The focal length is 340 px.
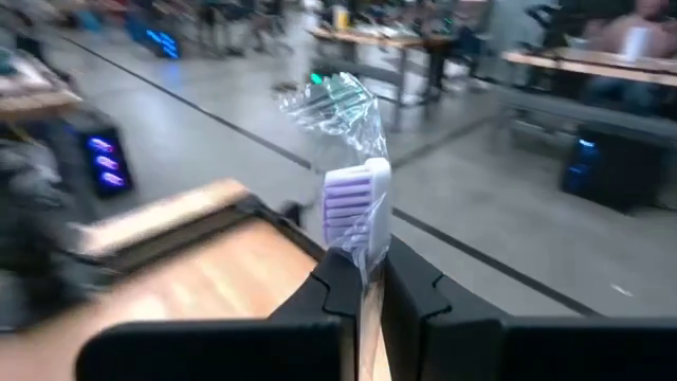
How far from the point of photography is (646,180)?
2103mm

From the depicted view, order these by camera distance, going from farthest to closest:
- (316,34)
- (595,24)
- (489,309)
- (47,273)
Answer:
(316,34) → (595,24) → (47,273) → (489,309)

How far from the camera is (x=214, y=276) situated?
57.6cm

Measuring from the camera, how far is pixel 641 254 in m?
1.883

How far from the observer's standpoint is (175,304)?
0.524 metres

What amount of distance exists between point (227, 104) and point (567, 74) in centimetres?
337.5

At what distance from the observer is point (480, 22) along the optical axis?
4.356 m

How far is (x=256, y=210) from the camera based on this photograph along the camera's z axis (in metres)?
0.714

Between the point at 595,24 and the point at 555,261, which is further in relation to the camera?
the point at 595,24

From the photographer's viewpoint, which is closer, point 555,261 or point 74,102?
point 74,102

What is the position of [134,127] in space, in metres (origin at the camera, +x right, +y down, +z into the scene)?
(-2.009, -0.599, 3.388)

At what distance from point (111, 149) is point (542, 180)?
3.050 m

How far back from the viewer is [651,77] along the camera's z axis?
2.055 meters

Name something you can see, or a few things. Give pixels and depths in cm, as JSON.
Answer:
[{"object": "toothbrush", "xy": [355, 212], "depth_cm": 8.8}]

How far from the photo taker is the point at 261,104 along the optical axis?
4.085 meters

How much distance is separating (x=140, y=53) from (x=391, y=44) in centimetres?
522.5

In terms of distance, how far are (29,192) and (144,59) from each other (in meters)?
6.516

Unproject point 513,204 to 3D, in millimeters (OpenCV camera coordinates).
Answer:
(1200, 115, 2324)
